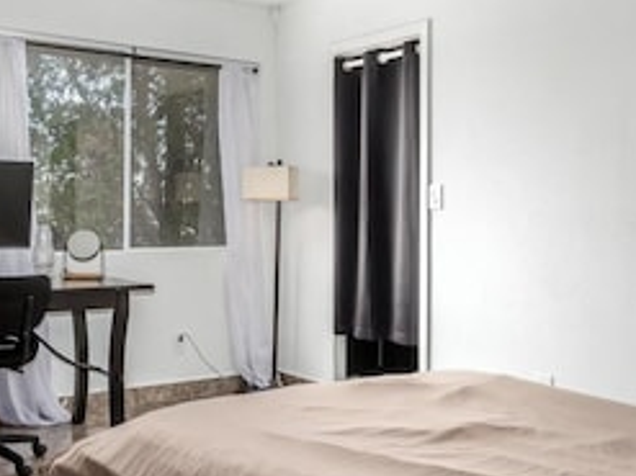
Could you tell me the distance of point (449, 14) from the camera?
432 centimetres

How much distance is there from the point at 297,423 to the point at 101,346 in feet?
8.88

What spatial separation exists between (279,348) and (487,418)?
316 cm

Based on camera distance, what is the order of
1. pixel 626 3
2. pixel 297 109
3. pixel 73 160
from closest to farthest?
1. pixel 626 3
2. pixel 73 160
3. pixel 297 109

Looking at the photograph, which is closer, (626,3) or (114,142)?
(626,3)

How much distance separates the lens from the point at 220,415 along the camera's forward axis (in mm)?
2157

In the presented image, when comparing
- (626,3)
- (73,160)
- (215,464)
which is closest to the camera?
(215,464)

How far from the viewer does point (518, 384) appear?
2667mm

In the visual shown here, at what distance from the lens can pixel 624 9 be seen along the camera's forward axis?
3.66 metres

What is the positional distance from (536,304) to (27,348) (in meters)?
2.30

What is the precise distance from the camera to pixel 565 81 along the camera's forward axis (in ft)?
12.6

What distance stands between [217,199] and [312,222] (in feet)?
1.98

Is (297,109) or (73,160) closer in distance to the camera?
(73,160)

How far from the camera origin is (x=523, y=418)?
2.27m

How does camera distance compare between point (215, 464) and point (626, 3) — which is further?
point (626, 3)

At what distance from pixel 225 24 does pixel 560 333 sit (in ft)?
8.66

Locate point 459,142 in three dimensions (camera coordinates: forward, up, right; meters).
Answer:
(4.28, 0.48, 0.67)

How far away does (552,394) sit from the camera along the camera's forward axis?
2567mm

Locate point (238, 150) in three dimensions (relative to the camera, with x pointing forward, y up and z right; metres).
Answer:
(5.09, 0.55, -0.52)

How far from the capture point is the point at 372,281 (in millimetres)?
4799

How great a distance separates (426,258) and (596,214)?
3.04 ft

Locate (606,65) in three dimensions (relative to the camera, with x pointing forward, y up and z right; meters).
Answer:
(3.72, 0.73, 1.16)

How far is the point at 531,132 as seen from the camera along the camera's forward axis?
13.1 ft
